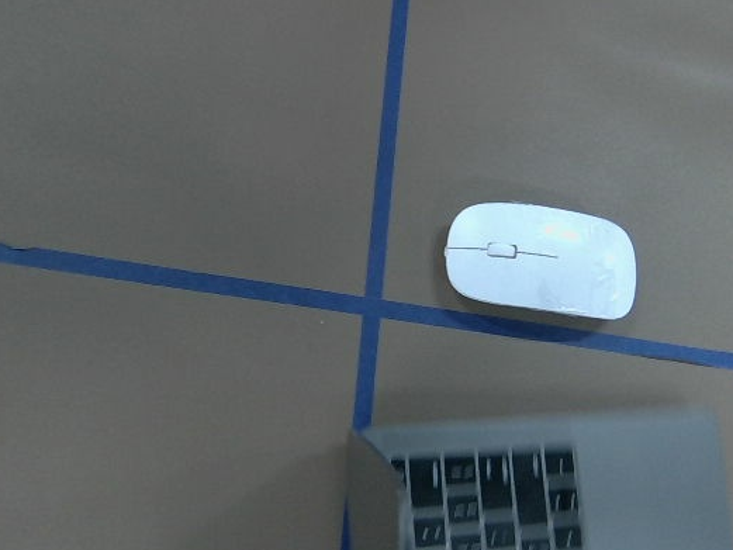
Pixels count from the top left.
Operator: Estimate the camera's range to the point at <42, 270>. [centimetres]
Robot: Its depth is about 32.5 cm.
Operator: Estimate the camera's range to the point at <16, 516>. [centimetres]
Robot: Its depth is about 30.3 cm.
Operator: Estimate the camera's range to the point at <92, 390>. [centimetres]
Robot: Its depth is about 32.0 cm.
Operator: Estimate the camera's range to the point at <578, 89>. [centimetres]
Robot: Its depth is about 41.6 cm.
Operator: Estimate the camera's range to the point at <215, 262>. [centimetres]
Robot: Its depth is about 34.5 cm.
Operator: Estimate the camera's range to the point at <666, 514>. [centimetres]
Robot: Its depth is about 35.3 cm.
